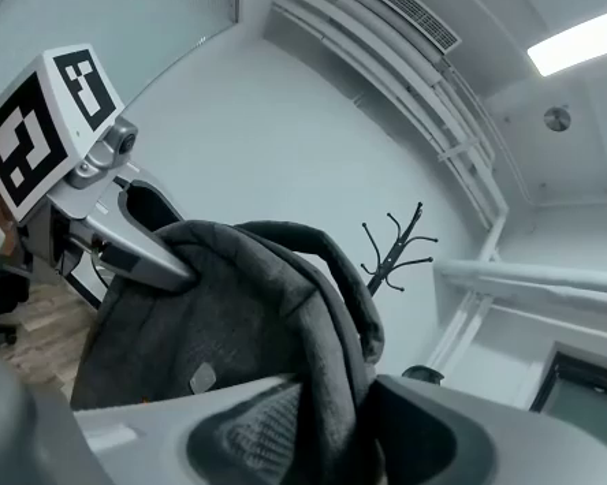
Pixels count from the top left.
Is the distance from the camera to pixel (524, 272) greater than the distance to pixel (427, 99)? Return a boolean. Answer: false
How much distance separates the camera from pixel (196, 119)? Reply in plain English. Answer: It's roughly 147 cm from the lens.
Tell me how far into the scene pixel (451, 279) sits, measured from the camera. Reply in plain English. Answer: I'd say 174 cm.
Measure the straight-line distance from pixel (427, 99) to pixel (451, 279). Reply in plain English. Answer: approx 169 cm
